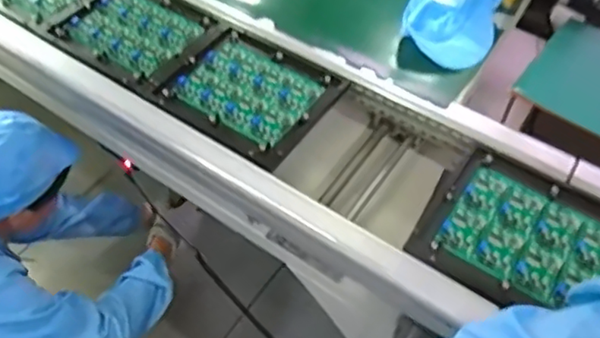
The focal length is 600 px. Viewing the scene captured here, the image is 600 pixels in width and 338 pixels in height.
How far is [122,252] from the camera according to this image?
58.59 inches

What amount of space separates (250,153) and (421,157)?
31.1 cm

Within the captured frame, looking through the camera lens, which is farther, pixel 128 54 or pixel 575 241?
pixel 128 54

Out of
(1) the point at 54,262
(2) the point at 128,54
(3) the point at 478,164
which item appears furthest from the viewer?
(1) the point at 54,262

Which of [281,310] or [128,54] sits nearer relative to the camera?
[128,54]

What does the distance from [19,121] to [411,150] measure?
0.64 metres

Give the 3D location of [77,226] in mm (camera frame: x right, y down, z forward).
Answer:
(-480, 124, 1283)

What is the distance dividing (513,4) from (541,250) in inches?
17.64

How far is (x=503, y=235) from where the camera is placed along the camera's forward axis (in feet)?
2.68

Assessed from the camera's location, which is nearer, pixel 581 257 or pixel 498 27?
pixel 581 257

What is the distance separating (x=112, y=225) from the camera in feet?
4.32

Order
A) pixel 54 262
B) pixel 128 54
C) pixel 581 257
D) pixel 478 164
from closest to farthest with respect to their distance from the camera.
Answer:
1. pixel 581 257
2. pixel 478 164
3. pixel 128 54
4. pixel 54 262

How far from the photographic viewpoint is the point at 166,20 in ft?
3.40

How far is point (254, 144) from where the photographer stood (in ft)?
2.87

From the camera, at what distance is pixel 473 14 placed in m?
0.98

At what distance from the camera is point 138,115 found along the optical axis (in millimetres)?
984

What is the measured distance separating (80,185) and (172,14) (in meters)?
0.80

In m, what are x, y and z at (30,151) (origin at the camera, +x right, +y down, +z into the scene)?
(-0.422, -0.027, 0.917)

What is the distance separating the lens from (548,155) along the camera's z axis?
35.24 inches

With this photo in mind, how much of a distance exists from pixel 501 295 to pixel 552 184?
194 millimetres

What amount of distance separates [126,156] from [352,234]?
1.398ft

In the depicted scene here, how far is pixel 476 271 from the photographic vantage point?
78.5 centimetres

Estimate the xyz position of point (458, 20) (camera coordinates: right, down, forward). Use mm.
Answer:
(261, -247, 1006)
